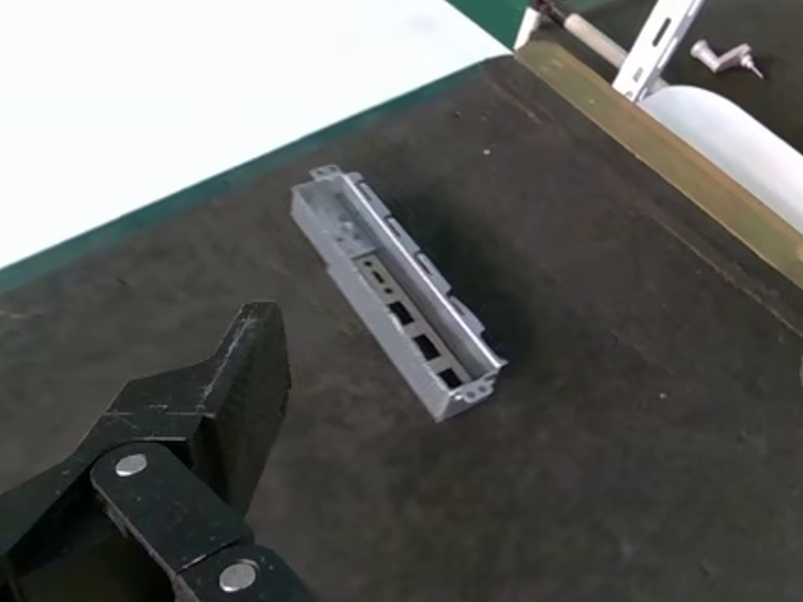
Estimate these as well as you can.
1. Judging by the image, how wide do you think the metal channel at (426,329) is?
about 40 mm
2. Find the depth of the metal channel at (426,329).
about 353 mm
